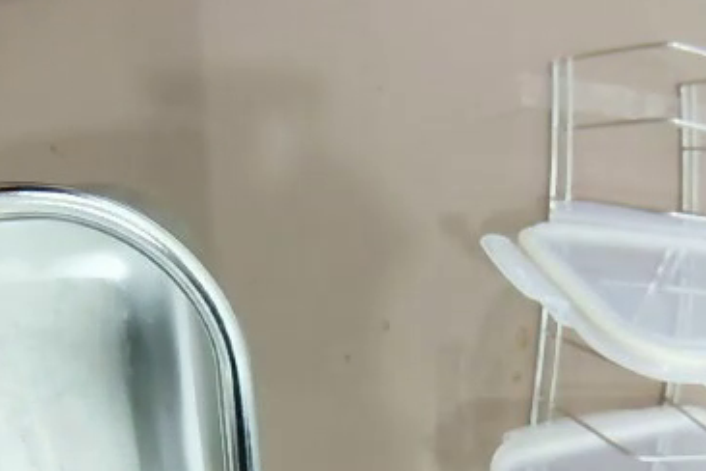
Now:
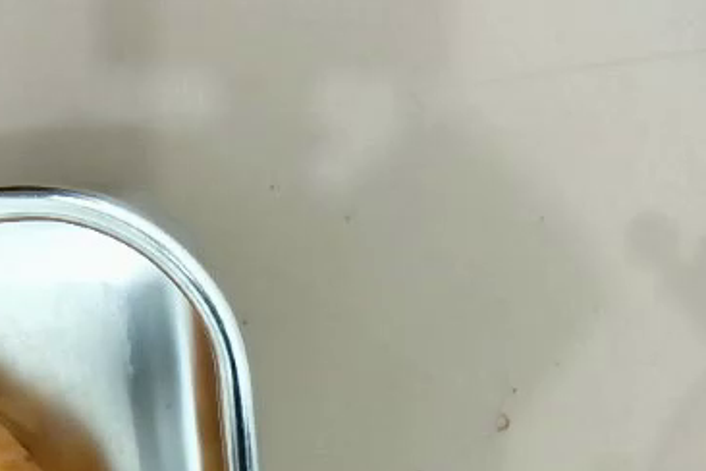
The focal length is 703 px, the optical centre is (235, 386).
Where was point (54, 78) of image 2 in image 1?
[161, 170]
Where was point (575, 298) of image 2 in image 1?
[415, 256]
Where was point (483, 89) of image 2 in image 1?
[356, 162]
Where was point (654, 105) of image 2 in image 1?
[446, 157]
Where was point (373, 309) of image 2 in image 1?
[314, 269]
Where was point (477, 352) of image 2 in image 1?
[367, 287]
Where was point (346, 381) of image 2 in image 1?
[304, 305]
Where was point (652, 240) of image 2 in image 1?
[453, 224]
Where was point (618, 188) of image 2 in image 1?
[430, 200]
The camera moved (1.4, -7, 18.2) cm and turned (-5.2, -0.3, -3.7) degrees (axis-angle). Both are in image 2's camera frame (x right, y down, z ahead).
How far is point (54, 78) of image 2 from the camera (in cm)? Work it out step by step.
In image 1: (161, 170)
Lens distortion: too large to triangulate
Depth ≈ 14.6 cm
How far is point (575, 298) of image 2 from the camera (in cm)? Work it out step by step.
In image 1: (415, 256)
Lens distortion: too large to triangulate
Depth ≈ 16.3 cm
